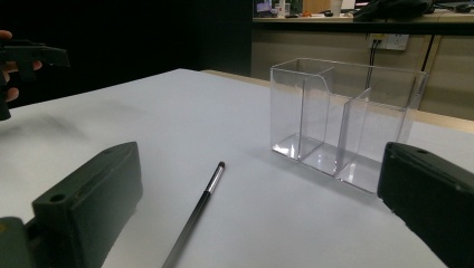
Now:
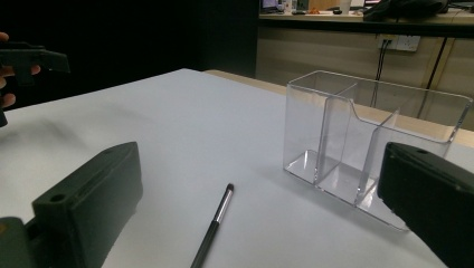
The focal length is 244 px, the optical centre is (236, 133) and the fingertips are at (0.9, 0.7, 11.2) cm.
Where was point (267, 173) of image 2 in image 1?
[256, 154]
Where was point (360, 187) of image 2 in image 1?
[337, 159]
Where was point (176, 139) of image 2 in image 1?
[171, 128]
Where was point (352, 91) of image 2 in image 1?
[330, 74]
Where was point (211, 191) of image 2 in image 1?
[204, 169]
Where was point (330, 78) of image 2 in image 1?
[310, 65]
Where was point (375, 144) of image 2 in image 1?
[347, 116]
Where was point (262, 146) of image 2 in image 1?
[252, 132]
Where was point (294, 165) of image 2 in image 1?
[281, 146]
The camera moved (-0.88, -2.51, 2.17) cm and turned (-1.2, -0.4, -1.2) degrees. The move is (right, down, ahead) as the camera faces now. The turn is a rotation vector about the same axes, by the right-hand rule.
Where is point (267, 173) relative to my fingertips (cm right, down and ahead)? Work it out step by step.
In image 1: (256, 154)
Lens distortion: small
Without the rotation = (256, 154) rotated by (1.2, 0.4, 1.2) degrees = (257, 149)
Parallax in y = 149 - 173 = -24 px
Pixels from centre = 149 - 133 = 16 px
Depth = (focal length * move down - pixels from centre * move ahead) / parallax = (244 * (-2.51) - 16 * 2.17) / (-24) = (-612.44 - 34.72) / (-24) = -647.16 / (-24) = 27.0 cm
Right of the camera = (x - centre x) * depth / focal length = (267 - 236) * 27.0 / 244 = 3.4 cm
Down from the camera = (y - centre y) * depth / focal length = (173 - 133) * 27.0 / 244 = 4.4 cm
Offset = (right, down, depth) - fingertips = (3.4, 4.4, 27.0) - (0.9, 0.7, 11.2) = (2.5, 3.7, 15.8) cm
If I closed now, would that point be between the fingertips? no
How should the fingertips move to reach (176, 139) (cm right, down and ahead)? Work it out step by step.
In image 1: (171, 128)
Lens distortion: small
Without the rotation = (171, 128) rotated by (1.2, 0.4, 1.2) degrees = (173, 122)
Parallax in y = 122 - 139 = -17 px
Pixels from centre = 122 - 133 = -11 px
Depth = (focal length * move down - pixels from centre * move ahead) / parallax = (244 * (-2.51) - (-11) * 2.17) / (-17) = (-612.44 - (-23.87)) / (-17) = -588.57 / (-17) = 34.6 cm
Right of the camera = (x - centre x) * depth / focal length = (176 - 236) * 34.6 / 244 = -8.5 cm
Down from the camera = (y - centre y) * depth / focal length = (139 - 133) * 34.6 / 244 = 0.9 cm
Offset = (right, down, depth) - fingertips = (-8.5, 0.9, 34.6) - (0.9, 0.7, 11.2) = (-9.4, 0.2, 23.4) cm
If I closed now, would that point be between the fingertips? no
